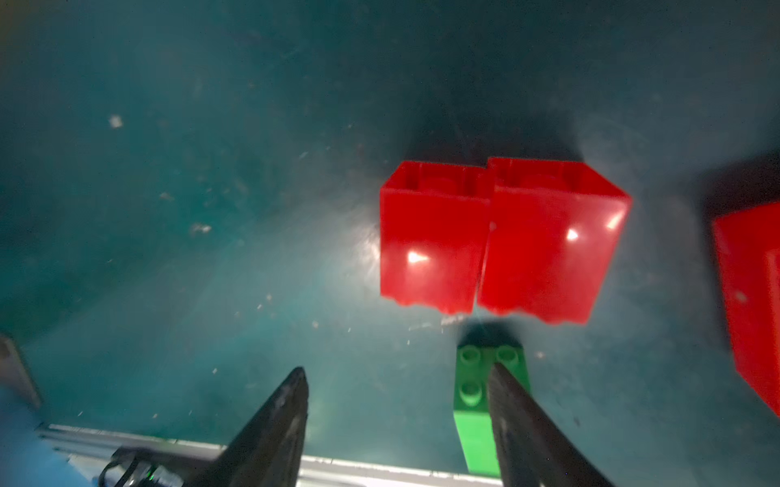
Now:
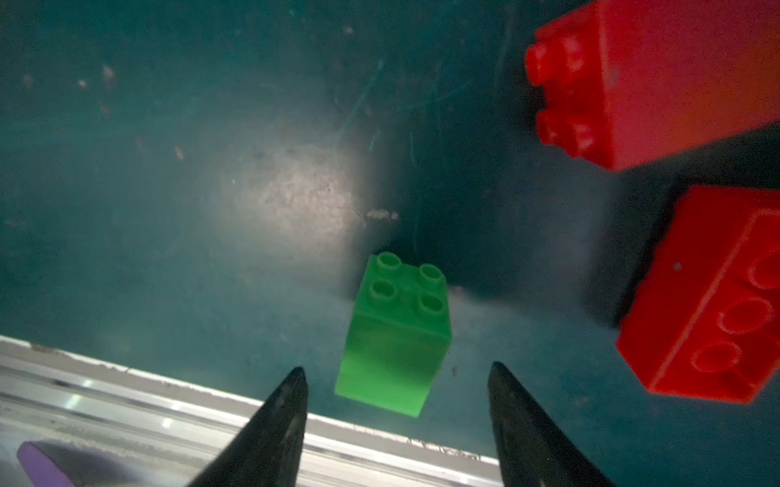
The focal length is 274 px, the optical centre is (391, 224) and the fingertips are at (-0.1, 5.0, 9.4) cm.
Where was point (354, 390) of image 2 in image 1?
[480, 464]
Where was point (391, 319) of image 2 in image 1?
[485, 416]
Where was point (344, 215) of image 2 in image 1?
[426, 329]
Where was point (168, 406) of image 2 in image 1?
[365, 484]
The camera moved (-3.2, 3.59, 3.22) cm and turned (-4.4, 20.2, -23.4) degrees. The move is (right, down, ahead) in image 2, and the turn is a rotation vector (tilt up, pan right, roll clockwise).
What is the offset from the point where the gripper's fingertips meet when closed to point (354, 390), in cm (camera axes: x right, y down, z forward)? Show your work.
Match in image 1: (480, 464)
Lens distortion: small, but non-square pixels can throw off triangulation
Estimated depth ~ 9.7 cm
Right of the camera ~ -1.3 cm
Down from the camera ~ 5.5 cm
Offset = (right, down, depth) - fingertips = (-1.3, 5.5, 9.7) - (-0.1, 5.0, 9.4) = (-1.2, 0.5, 0.3) cm
Would the fingertips close on that exact spot? yes
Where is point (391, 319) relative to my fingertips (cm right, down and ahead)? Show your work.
Match in image 1: (485, 416)
Lens distortion: small
With the camera's turn undone = (485, 416) rotated by (4.4, -20.2, 23.4) degrees = (312, 386)
Parallax in x = 312 - 391 = -79 px
Pixels from centre = 312 - 391 = -79 px
Depth = (focal length * move right - pixels from centre * move ahead) / parallax = (274 * (-3.2) - (-79) * 3.22) / (-79) = (-876.8 - (-254.38)) / (-79) = -622.42 / (-79) = 7.9 cm
Right of the camera = (x - centre x) * depth / focal length = (391 - 391) * 7.9 / 274 = 0.0 cm
Down from the camera = (y - centre y) * depth / focal length = (319 - 224) * 7.9 / 274 = 2.7 cm
Offset = (right, down, depth) - fingertips = (0.0, 2.7, 7.9) - (-0.1, 5.0, 9.4) = (0.1, -2.3, -1.5) cm
Would the fingertips close on that exact spot? no
